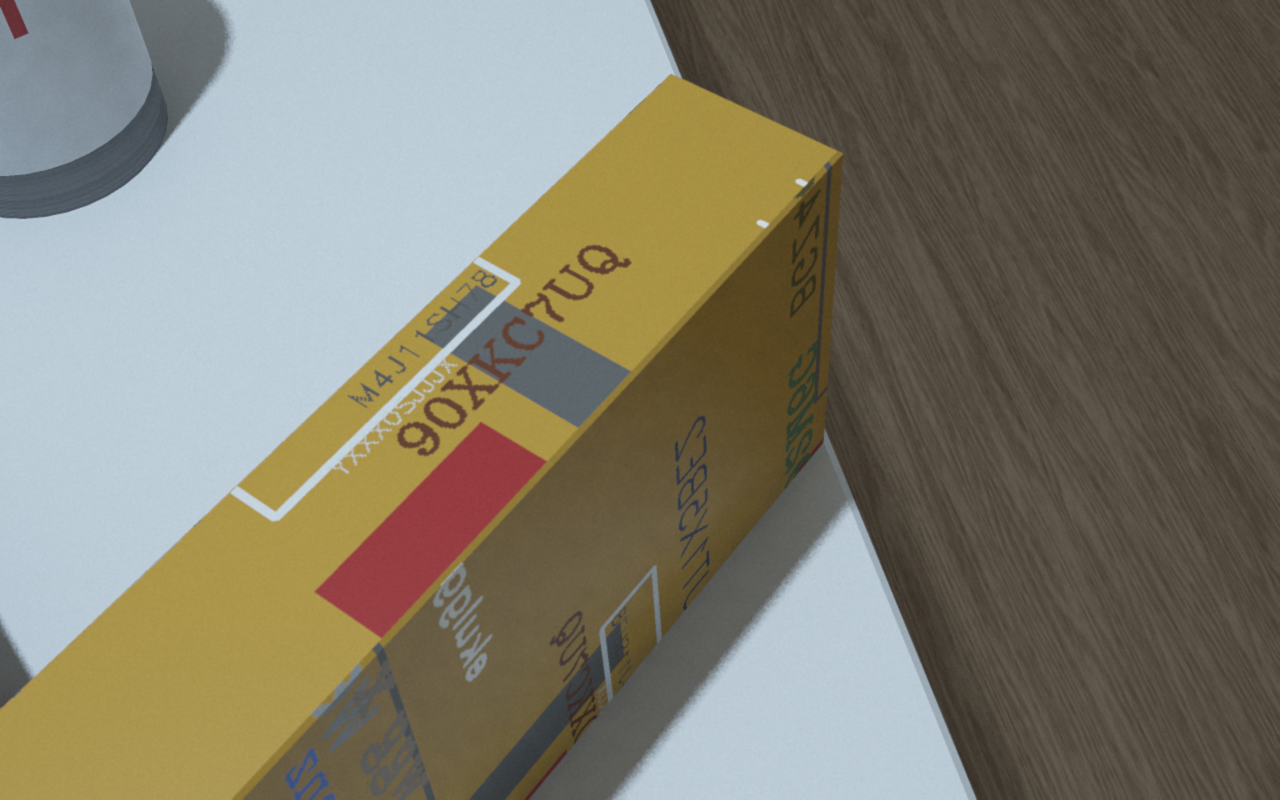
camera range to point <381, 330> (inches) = 15.3
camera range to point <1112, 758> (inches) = 43.4
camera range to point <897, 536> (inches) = 47.9
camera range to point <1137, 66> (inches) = 59.5
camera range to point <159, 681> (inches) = 9.3
